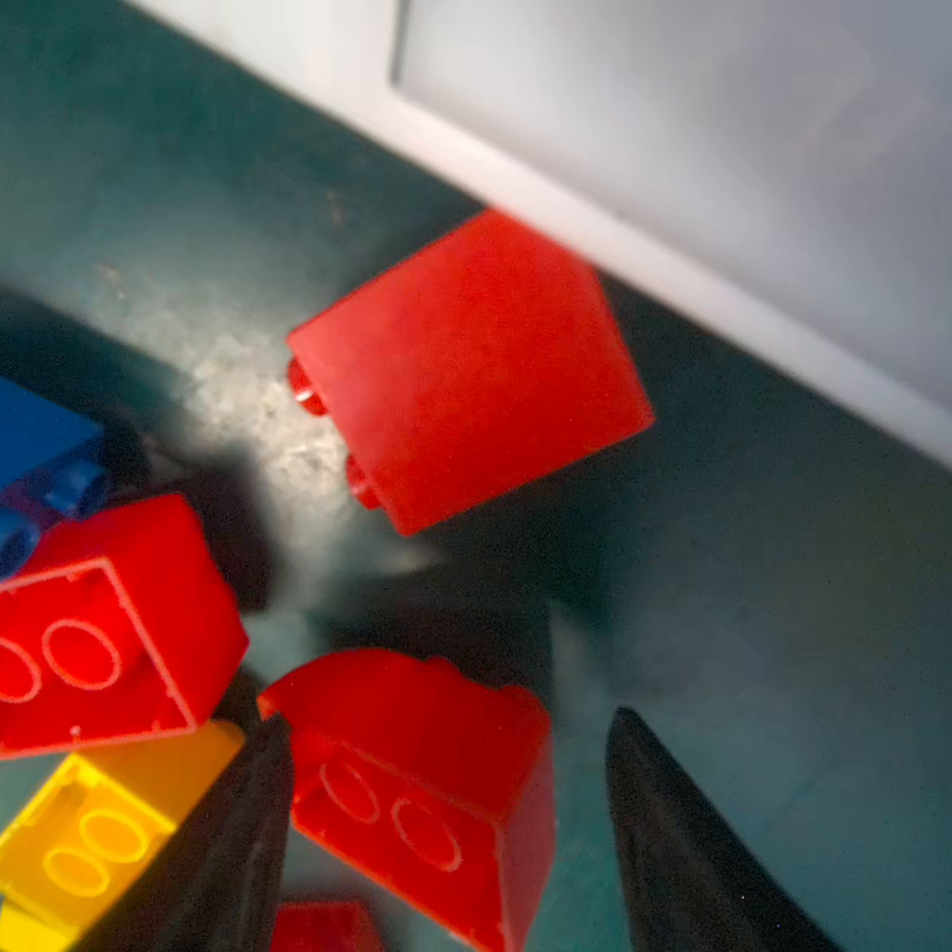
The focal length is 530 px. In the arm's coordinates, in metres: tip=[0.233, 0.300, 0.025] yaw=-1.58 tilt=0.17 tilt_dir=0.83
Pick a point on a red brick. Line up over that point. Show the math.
Red brick: at (413, 782)
Going straight down, the gripper lands at: (430, 750)
Gap right in the image ≈ -0.001 m
Gap up in the image ≈ 0.006 m, after correcting for the viewing angle (in raw pixels, the point is below the landing spot)
Image right, in the arm's axes = (cos(yaw), sin(yaw)) = (cos(-1.58), sin(-1.58)) = (-0.009, -1.000)
Image up, in the arm's axes = (-sin(yaw), cos(yaw)) = (1.000, -0.009)
Move = gap right × image right + gap up × image up = -0.001 × (-0.009, -1.000) + 0.006 × (1.000, -0.009) = (0.006, 0.001) m
New position = tip + move = (0.233, 0.300) + (0.006, 0.001) = (0.239, 0.301) m
Distance to move = √(0.006² + 0.001²) = 0.006 m
Lined up to begin with (within 0.02 m)? 0.006 < 0.02, so yes
